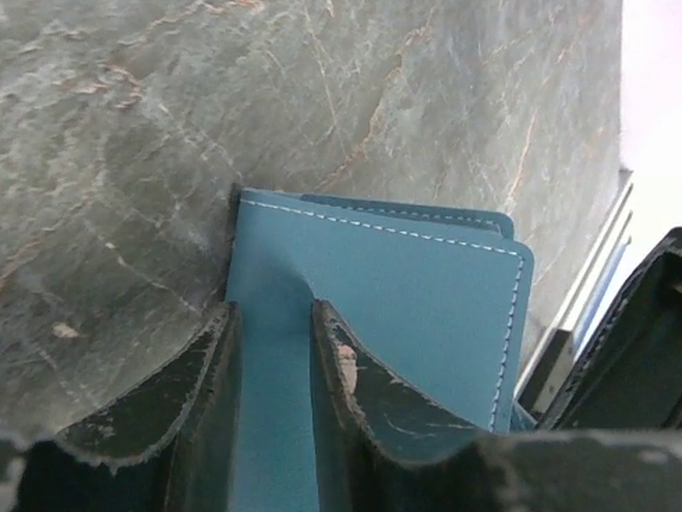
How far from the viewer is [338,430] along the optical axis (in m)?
0.085

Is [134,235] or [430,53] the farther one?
[430,53]

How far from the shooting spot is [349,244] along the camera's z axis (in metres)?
0.149

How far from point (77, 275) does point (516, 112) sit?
0.252m

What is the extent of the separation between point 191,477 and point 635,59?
0.532 metres

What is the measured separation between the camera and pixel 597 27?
413 millimetres

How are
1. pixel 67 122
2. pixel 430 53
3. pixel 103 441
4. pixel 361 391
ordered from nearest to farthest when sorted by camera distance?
1. pixel 103 441
2. pixel 361 391
3. pixel 67 122
4. pixel 430 53

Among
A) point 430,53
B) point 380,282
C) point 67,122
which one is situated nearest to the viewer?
point 67,122

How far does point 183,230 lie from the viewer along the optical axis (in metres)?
0.145

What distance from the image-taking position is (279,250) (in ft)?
0.491

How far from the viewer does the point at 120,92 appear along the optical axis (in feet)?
0.407

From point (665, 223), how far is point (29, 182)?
608mm

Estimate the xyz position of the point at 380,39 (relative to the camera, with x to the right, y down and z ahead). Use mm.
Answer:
(13, -73, 202)

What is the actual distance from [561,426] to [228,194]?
10.0 centimetres

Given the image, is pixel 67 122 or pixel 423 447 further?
pixel 67 122

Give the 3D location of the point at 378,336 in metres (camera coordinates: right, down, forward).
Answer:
(0.009, 0.020, 0.154)

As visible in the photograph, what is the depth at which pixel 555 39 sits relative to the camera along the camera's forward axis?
347mm

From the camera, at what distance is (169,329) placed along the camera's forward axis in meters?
0.147

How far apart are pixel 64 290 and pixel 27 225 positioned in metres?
0.017

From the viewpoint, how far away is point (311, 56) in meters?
0.174

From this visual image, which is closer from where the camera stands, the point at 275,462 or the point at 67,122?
the point at 67,122

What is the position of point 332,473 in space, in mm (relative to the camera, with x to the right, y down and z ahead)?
(-2, 33, 94)

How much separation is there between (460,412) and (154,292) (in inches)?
3.25
